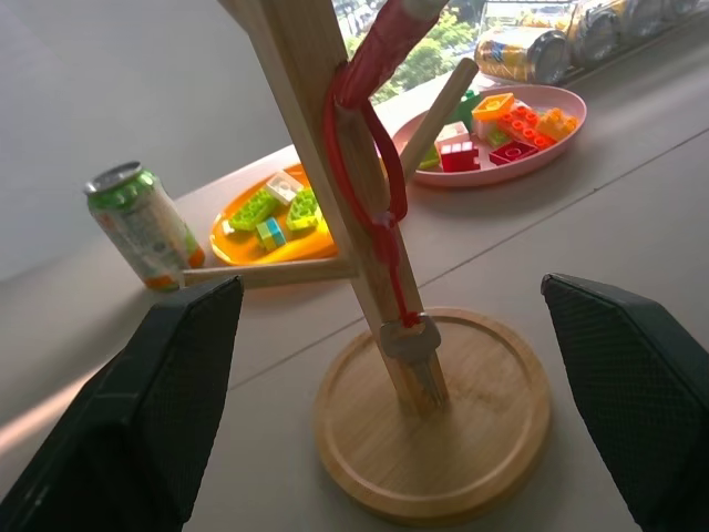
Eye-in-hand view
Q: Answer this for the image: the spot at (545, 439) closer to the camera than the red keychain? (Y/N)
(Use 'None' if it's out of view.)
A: N
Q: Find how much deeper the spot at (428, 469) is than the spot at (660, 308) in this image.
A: 13.3cm
